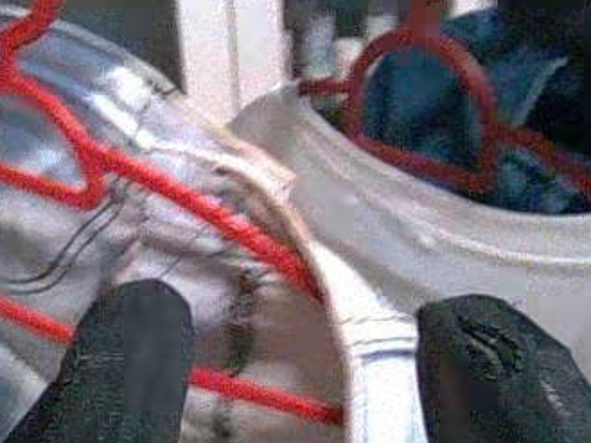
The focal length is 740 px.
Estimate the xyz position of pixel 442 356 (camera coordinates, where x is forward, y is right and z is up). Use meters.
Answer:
(0.090, 0.018, -0.017)

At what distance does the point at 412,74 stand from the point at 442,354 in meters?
0.275

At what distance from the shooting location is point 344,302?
0.185 meters

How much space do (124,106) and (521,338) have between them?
19.0cm

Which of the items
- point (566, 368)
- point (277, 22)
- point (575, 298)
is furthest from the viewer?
point (277, 22)

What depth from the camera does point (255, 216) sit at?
0.219 meters

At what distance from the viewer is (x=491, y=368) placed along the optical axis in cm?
7.9

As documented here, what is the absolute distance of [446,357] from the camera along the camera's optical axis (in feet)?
0.294

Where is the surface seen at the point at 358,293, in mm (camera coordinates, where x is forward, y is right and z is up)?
(191, 16, -19)

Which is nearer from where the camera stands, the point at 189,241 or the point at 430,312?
the point at 430,312

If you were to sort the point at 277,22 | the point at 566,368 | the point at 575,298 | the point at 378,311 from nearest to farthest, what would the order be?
the point at 566,368 → the point at 378,311 → the point at 575,298 → the point at 277,22

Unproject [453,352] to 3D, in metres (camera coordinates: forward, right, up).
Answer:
(0.088, 0.019, -0.016)

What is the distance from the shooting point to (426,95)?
351 millimetres

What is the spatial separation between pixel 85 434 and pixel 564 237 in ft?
0.800

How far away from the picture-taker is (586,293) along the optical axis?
27.8 cm

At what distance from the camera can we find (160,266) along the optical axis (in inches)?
9.45

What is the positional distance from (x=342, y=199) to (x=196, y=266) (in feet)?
0.330

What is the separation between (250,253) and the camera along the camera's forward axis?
219 millimetres

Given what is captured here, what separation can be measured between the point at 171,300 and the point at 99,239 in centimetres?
15.8

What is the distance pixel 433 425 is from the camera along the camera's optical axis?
9.2cm

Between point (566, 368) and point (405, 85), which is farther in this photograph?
point (405, 85)
